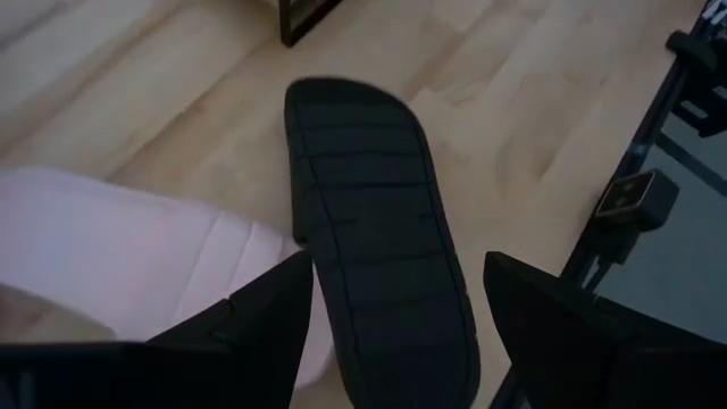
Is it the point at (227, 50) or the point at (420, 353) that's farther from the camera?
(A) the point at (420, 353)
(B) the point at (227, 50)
B
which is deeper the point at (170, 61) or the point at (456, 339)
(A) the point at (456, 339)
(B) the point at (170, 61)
B
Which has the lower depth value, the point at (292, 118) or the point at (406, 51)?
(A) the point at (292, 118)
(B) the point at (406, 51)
A
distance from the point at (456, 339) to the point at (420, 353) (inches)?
0.9 in.
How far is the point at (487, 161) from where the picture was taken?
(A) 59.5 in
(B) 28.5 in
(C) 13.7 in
C
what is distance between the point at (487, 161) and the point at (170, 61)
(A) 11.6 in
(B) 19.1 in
A
